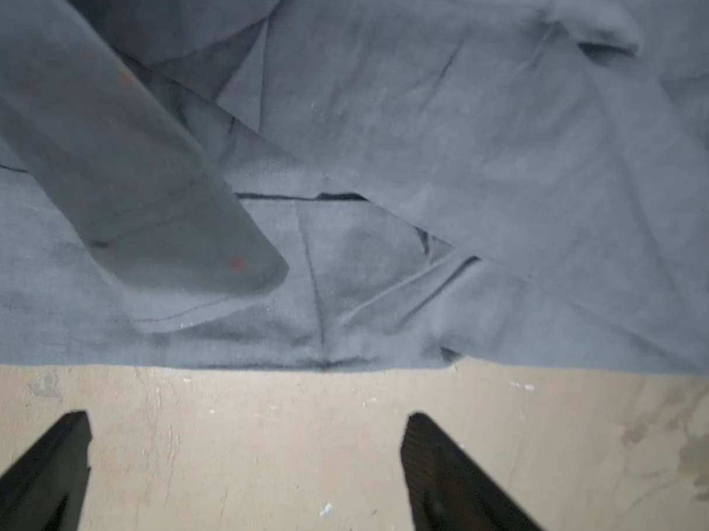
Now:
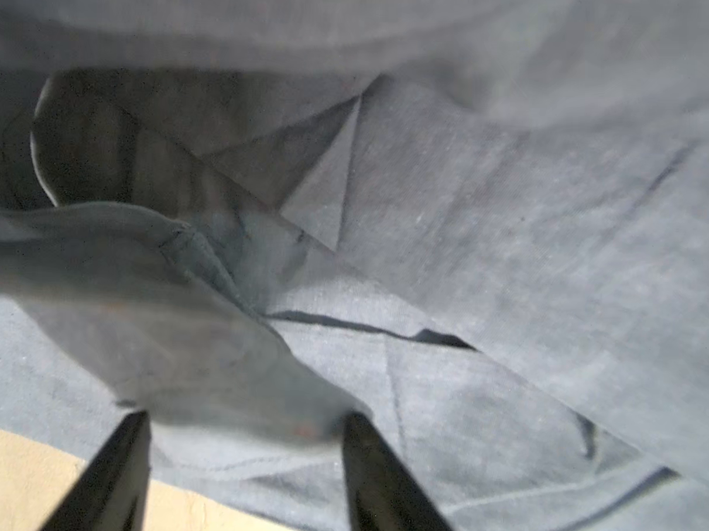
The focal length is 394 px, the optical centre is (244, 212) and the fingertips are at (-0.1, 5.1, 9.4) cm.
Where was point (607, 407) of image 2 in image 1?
[433, 219]
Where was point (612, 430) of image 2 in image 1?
[437, 234]
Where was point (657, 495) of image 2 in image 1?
[465, 276]
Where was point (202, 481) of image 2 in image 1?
[162, 349]
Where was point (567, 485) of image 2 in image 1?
[415, 275]
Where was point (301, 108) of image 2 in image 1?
[226, 27]
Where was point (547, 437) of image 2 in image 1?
[402, 248]
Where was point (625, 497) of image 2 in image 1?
[448, 280]
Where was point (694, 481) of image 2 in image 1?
[483, 261]
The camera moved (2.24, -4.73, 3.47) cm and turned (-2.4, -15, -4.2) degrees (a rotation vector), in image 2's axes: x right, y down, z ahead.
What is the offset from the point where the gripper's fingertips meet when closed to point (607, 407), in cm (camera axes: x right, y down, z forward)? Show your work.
In image 1: (433, 219)
Lens distortion: small
Corrected for the turn = (433, 219) rotated by (2.4, 15, 4.2) degrees = (581, 223)
Disparity in y = 223 - 407 = -184 px
Pixels from centre = 223 - 212 = 11 px
Depth = (focal length * move down - pixels from centre * move ahead) / disparity = (394 * (-4.73) - 11 * 3.47) / (-184) = (-1863.62 - 38.17) / (-184) = -1901.79 / (-184) = 10.3 cm
Right of the camera ≈ 9.6 cm
Down from the camera ≈ 4.8 cm
Offset = (right, down, depth) - fingertips = (9.6, 4.8, 10.3) - (-0.1, 5.1, 9.4) = (9.7, -0.3, 0.9) cm
Would closing now pinch that exact spot? no
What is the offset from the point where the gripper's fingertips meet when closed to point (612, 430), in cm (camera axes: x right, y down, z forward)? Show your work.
In image 1: (437, 234)
Lens distortion: small
Corrected for the turn = (437, 234) rotated by (2.4, 15, 4.2) degrees = (585, 241)
Disparity in y = 241 - 430 = -189 px
Pixels from centre = 241 - 212 = 29 px
Depth = (focal length * move down - pixels from centre * move ahead) / disparity = (394 * (-4.73) - 29 * 3.47) / (-189) = (-1863.62 - 100.63) / (-189) = -1964.25 / (-189) = 10.4 cm
Right of the camera ≈ 9.8 cm
Down from the camera ≈ 5.4 cm
Offset = (right, down, depth) - fingertips = (9.8, 5.4, 10.4) - (-0.1, 5.1, 9.4) = (9.9, 0.3, 1.0) cm
Would closing now pinch that exact spot? no
